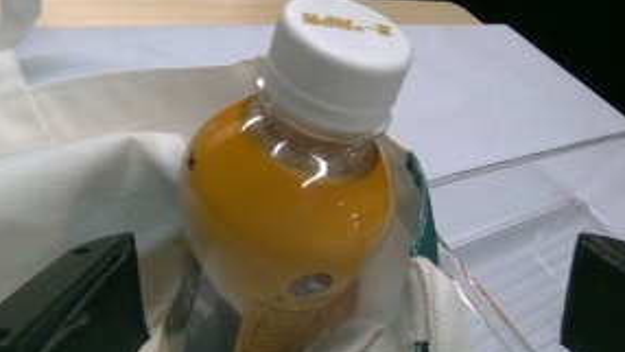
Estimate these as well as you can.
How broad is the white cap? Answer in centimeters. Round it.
roughly 3 centimetres
